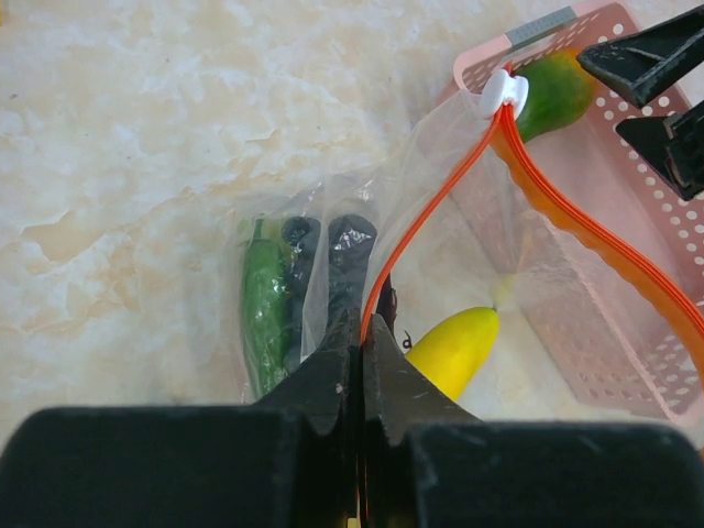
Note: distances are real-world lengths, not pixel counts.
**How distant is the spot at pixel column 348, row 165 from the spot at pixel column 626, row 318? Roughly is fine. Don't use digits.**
Two hundred eighty-eight millimetres.

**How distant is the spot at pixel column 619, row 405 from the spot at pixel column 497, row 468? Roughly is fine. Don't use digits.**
Three hundred eighty-one millimetres.

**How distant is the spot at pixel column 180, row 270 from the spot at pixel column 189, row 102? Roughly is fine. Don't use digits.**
One hundred twenty-two millimetres.

